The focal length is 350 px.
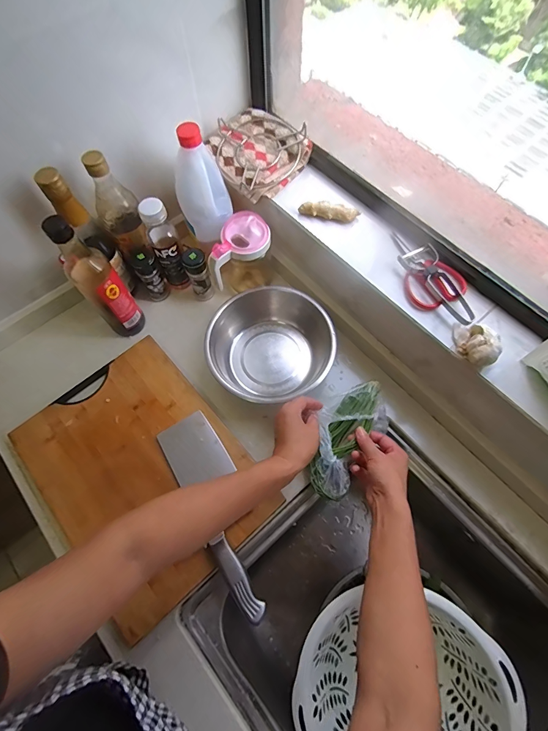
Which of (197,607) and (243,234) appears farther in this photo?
(243,234)

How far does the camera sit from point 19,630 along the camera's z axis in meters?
0.251

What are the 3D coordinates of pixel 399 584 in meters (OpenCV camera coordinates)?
(0.138, 0.240, 0.386)

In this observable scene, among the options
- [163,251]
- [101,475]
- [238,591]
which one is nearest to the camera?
[238,591]

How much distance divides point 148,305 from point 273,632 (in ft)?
2.188

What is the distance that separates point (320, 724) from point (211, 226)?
0.774 meters

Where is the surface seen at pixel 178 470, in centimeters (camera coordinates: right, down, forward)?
(-15.1, 16.6, 55.7)

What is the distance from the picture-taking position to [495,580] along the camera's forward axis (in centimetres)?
67.4

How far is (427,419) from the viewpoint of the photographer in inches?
24.45

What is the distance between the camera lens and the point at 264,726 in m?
0.468

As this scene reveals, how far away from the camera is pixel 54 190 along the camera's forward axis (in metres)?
0.493

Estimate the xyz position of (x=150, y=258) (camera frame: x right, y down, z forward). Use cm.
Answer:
(-21.8, -18.8, 62.1)

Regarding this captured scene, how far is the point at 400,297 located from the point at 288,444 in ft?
0.909

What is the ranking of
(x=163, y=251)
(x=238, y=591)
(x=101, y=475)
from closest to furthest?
(x=238, y=591)
(x=101, y=475)
(x=163, y=251)

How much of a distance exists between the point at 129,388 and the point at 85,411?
0.081 meters

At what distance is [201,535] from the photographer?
15.73 inches

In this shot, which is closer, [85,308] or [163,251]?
[163,251]

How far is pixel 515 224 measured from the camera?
2.056 feet

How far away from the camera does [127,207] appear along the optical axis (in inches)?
22.40

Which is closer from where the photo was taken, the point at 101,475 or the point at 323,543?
the point at 101,475

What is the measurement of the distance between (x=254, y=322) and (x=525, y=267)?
18.46 inches

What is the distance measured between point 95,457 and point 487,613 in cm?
74.8

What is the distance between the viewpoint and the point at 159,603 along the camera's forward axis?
0.484m
